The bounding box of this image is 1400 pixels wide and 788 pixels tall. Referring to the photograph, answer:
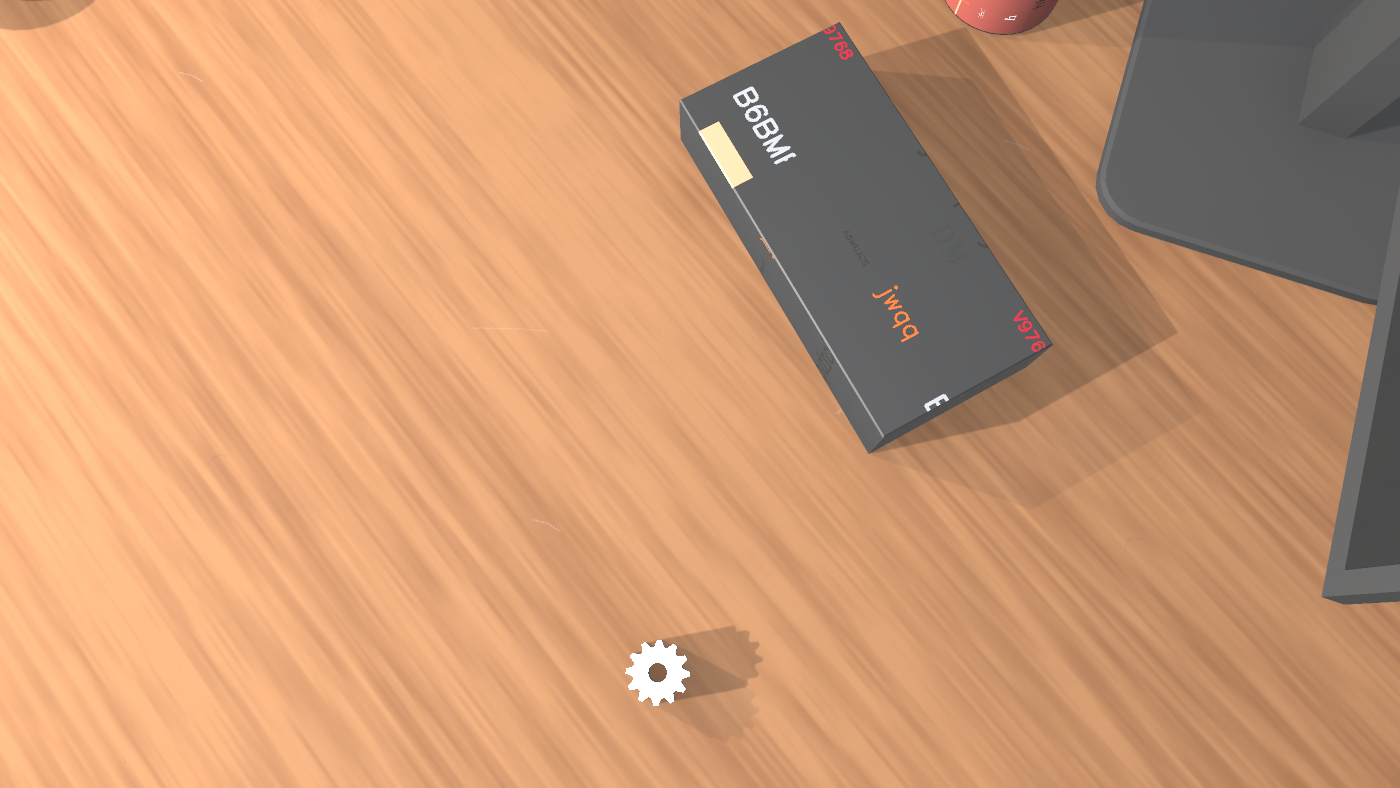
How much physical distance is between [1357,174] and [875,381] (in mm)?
287

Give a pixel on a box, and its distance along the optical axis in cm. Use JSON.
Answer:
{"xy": [858, 236], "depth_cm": 46.6}

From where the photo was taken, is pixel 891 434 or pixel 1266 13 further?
pixel 1266 13

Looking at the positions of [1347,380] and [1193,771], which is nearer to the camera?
[1193,771]

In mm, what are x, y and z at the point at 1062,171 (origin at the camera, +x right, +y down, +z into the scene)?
(191, -117, 518)

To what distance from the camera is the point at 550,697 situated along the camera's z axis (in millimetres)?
453

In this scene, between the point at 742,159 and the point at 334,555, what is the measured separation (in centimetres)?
27.3

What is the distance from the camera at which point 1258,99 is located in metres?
0.518

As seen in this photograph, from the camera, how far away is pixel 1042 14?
52.4cm

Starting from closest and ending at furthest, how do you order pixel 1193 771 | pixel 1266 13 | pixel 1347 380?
pixel 1193 771, pixel 1347 380, pixel 1266 13

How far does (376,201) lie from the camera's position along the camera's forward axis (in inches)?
20.22

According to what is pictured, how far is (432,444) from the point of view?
1.582ft

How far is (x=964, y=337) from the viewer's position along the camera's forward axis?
45.4cm

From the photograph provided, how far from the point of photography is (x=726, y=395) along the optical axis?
1.602 ft

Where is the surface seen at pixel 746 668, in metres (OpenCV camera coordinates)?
(0.022, 0.127, 0.457)

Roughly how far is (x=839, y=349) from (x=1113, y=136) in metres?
0.199

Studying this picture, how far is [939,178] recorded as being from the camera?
0.473 m

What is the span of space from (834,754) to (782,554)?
9.3cm
